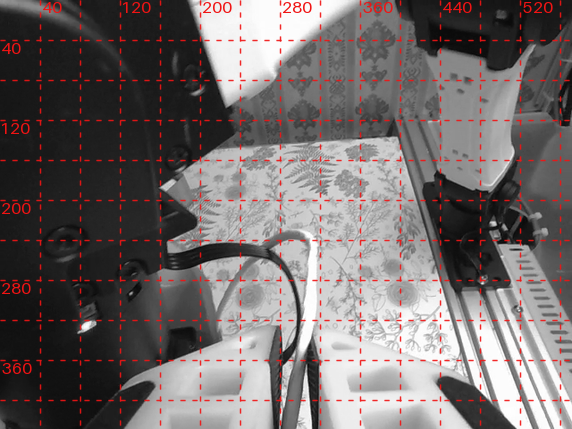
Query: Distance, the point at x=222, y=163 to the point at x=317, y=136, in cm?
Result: 22.5 centimeters
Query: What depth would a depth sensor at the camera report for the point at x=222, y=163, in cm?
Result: 68.8 centimeters
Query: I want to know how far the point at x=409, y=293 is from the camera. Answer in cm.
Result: 45.2 centimeters
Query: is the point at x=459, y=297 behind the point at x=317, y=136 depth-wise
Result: no
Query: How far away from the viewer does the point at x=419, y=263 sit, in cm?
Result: 48.2 centimeters
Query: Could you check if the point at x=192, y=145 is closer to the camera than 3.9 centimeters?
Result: no
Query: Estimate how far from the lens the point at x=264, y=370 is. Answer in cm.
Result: 6.8 centimeters
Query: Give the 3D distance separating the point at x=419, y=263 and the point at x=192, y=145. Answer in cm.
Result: 45.8 centimeters
